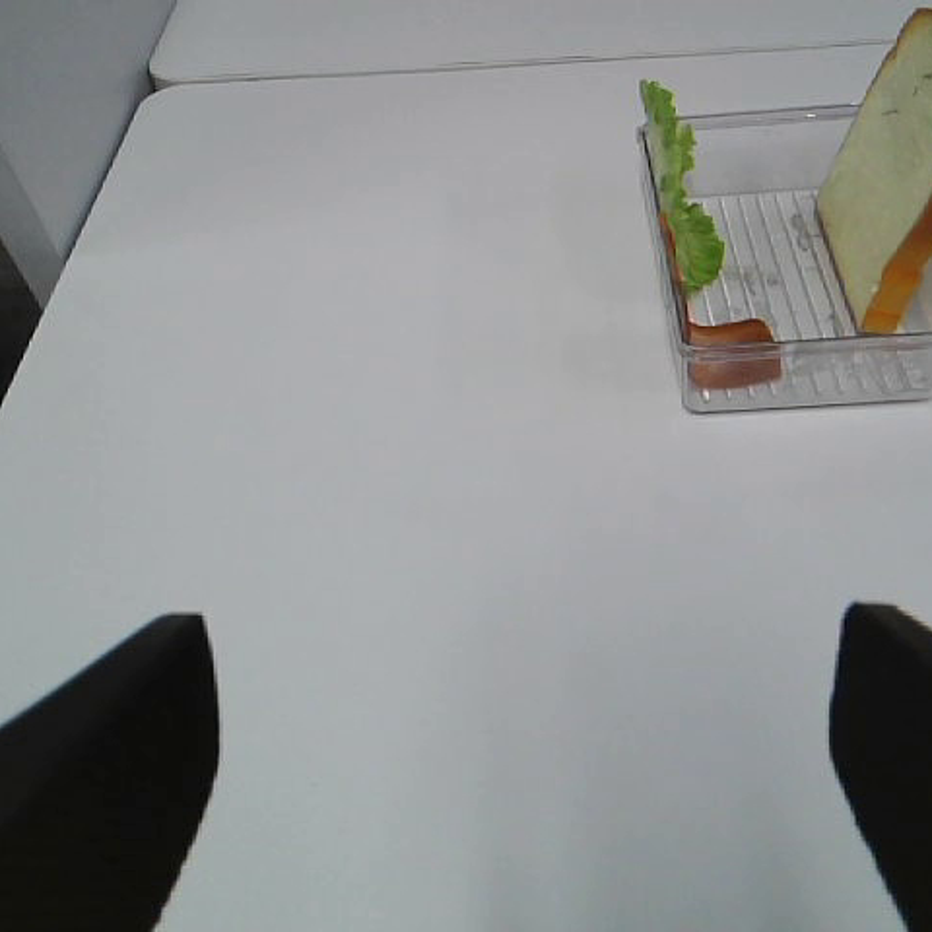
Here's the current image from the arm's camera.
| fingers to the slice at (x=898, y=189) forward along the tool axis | 37.1 centimeters |
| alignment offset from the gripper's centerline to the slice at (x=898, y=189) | 18.7 centimeters right, then 1.3 centimeters up |
